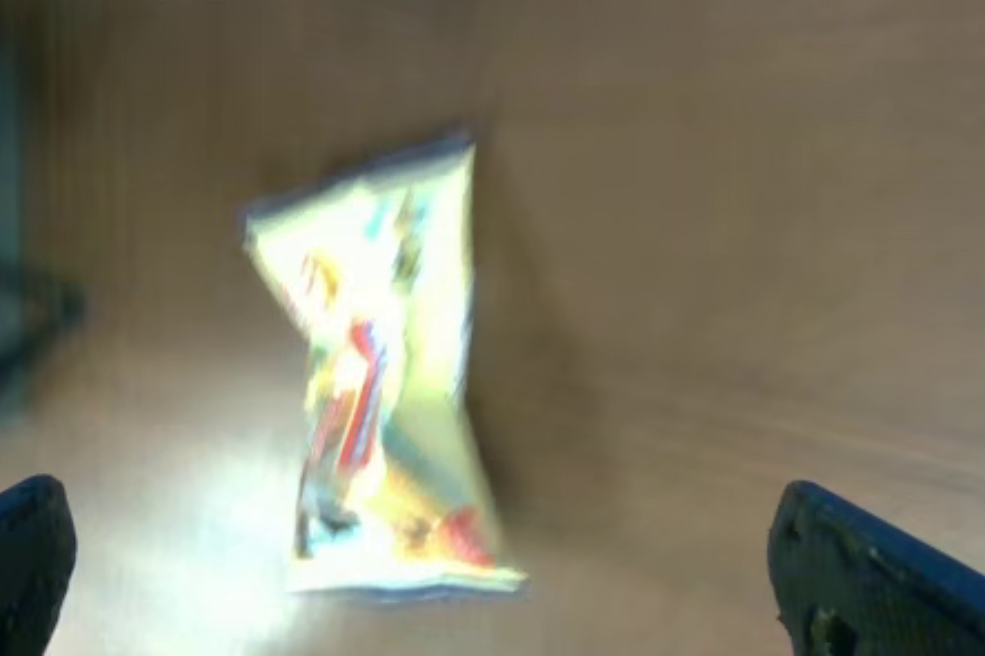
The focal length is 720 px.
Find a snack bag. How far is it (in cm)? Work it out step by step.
Position in the image: (359, 245)
Endpoints: (356, 173), (406, 595)
Size in the image = sqrt((406 - 356)**2 + (595 - 173)**2) = 425 px
Actual size ~ 21.4 cm
Depth = focal length * actual size / size in the image = 720 * 21.4 / 425 = 36.3 cm
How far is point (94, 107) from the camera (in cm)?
52.5
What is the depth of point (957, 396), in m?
0.27
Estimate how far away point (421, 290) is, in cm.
34.1
